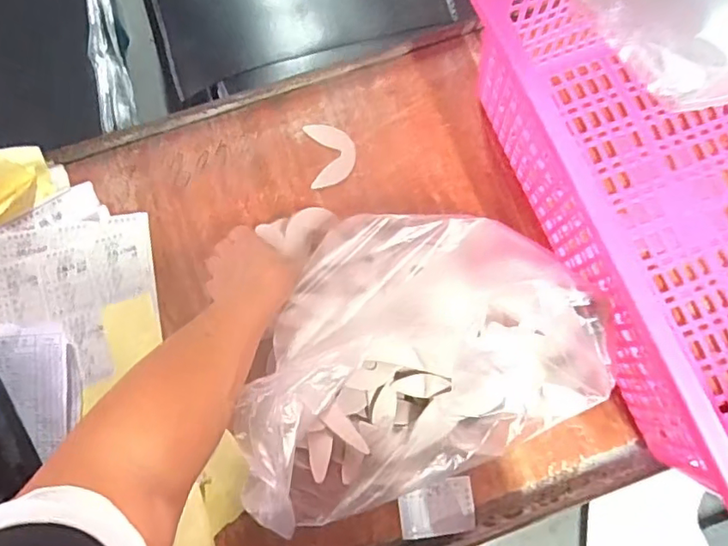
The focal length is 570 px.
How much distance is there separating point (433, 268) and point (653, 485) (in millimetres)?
992

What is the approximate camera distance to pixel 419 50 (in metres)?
0.63

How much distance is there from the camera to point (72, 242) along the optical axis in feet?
1.77

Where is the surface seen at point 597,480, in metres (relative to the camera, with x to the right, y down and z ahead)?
(0.225, 0.201, 0.569)

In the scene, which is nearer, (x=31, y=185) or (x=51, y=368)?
(x=51, y=368)

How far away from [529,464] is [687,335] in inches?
7.96

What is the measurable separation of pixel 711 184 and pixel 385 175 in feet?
1.10

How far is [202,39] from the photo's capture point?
3.540 feet

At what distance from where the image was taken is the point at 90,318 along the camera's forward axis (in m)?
0.54

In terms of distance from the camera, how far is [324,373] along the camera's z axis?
0.35 metres

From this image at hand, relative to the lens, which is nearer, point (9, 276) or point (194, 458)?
point (194, 458)

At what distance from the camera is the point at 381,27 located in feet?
3.72

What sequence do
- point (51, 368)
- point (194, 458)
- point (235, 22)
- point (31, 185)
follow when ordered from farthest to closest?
point (235, 22) → point (31, 185) → point (51, 368) → point (194, 458)

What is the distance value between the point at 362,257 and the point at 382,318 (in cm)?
5.9

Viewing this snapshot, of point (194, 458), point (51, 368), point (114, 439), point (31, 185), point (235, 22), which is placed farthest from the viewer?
point (235, 22)

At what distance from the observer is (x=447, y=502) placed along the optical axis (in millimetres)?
538

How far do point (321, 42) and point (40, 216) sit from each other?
0.74 m

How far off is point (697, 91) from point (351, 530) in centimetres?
44.3

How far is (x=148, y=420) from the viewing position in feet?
0.97

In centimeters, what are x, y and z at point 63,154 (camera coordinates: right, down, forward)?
(-31.7, -12.6, 57.1)

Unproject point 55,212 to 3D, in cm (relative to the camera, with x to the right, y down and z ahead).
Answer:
(-31.3, -6.1, 54.8)

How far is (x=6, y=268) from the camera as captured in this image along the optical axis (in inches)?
20.82
